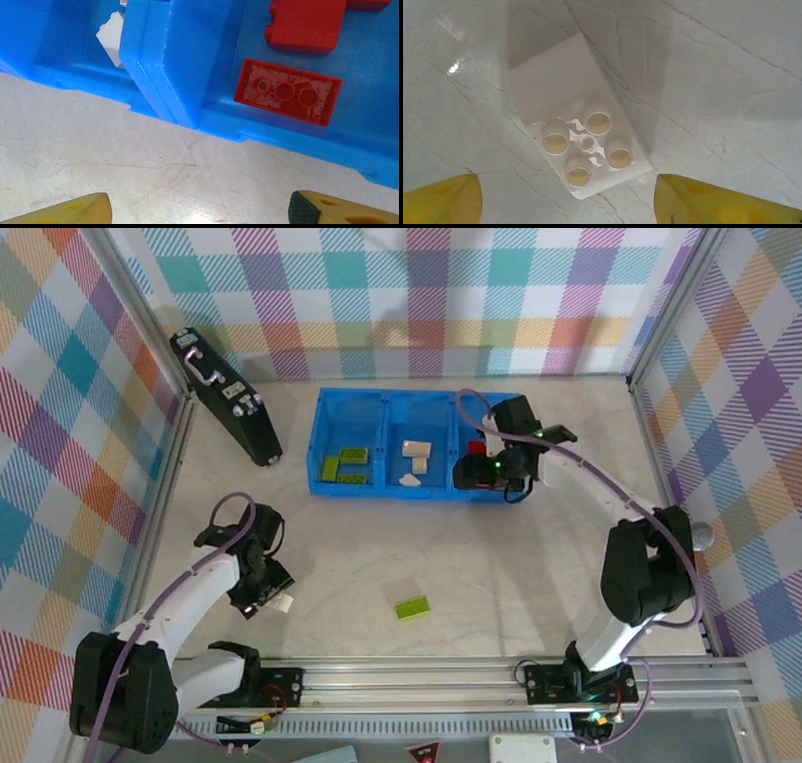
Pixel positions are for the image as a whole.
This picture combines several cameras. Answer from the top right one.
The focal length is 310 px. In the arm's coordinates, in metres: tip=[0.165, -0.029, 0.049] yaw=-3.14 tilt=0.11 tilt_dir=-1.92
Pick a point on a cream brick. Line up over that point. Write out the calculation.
Cream brick: at (577, 120)
Spot straight below the gripper: (565, 157)
Error right in the image: about 0.004 m
Error up in the image: about 0.013 m
Image right, in the arm's axes = (cos(yaw), sin(yaw)) = (cos(-3.14), sin(-3.14)) = (-1.000, -0.002)
Image up, in the arm's axes = (-sin(yaw), cos(yaw)) = (0.002, -1.000)
Move = error right * image right + error up * image up = 0.004 * (-1.000, -0.002) + 0.013 * (0.002, -1.000) = (-0.004, -0.013) m
Target = tip + move = (0.165, -0.029) + (-0.004, -0.013) = (0.161, -0.042) m
Length of the move = sqrt((-0.004)^2 + (-0.013)^2) = 0.014 m
Lined up before moving (within 0.02 m)? 0.014 < 0.02, so yes
